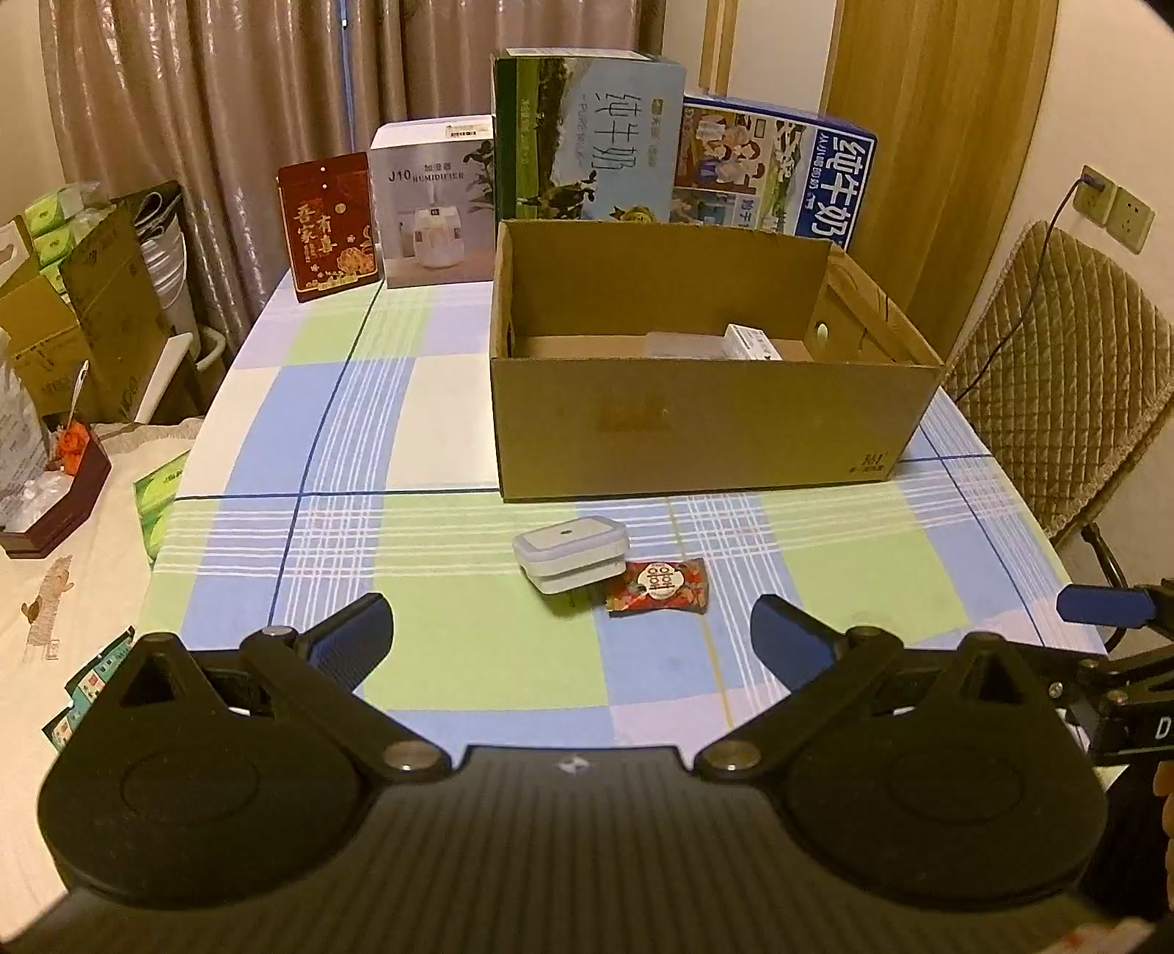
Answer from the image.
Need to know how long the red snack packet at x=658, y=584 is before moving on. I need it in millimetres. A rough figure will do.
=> approx. 64 mm
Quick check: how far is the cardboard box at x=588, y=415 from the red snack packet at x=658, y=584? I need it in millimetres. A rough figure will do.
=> approx. 115 mm
